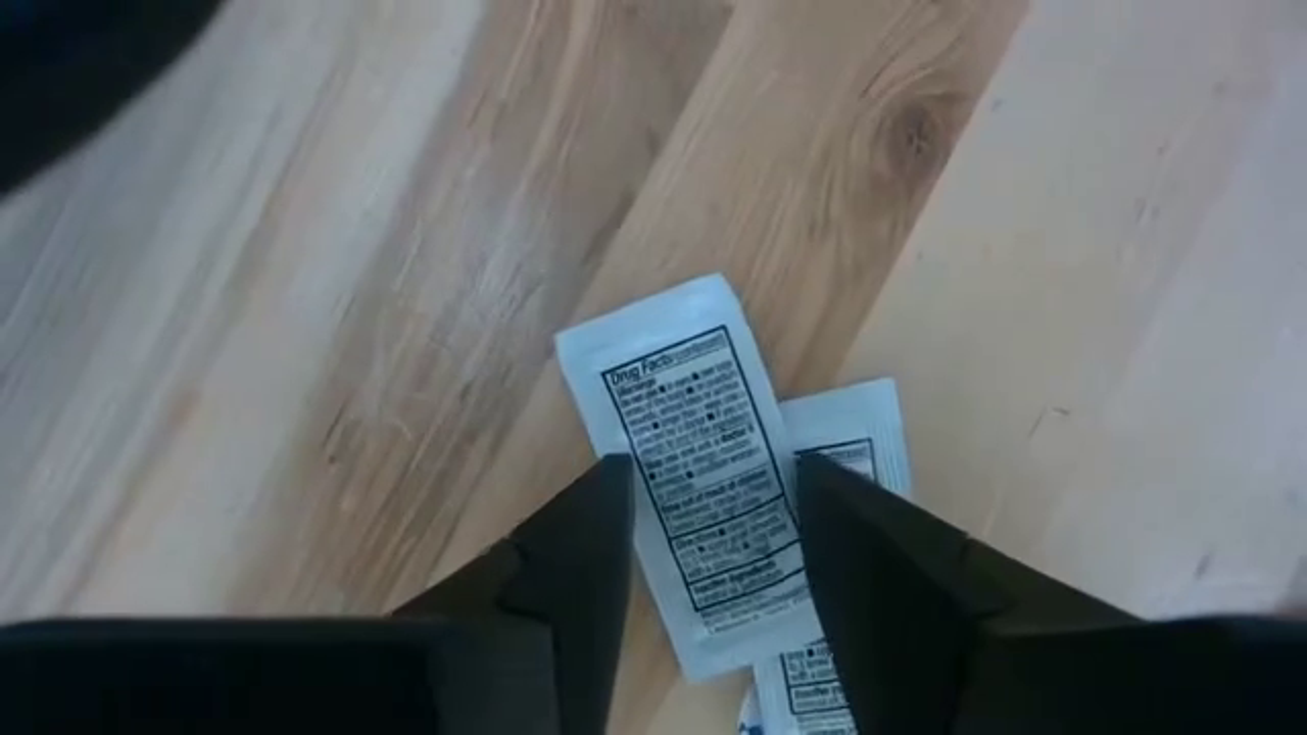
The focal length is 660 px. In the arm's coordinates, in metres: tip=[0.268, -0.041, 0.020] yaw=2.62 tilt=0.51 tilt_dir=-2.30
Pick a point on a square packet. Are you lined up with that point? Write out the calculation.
Square packet: pixel (689, 460)
Going straight down, the gripper lands at: (717, 488)
Gap right in the picture ≈ -0.005 m
Gap up in the picture ≈ 0.004 m
Picture right, in the arm's axes = (cos(yaw), sin(yaw)) = (cos(2.62), sin(2.62)) = (-0.867, 0.498)
Picture up, in the arm's axes = (-sin(yaw), cos(yaw)) = (-0.498, -0.867)
Move = gap right × picture right + gap up × picture up = -0.005 × (-0.867, 0.498) + 0.004 × (-0.498, -0.867) = (0.002, -0.006) m
New position = tip + move = (0.268, -0.041) + (0.002, -0.006) = (0.270, -0.047) m
Length of the move = √(0.002² + (-0.006)²) = 0.006 m
Lined up (within 0.02 m)? 0.006 < 0.02, so yes
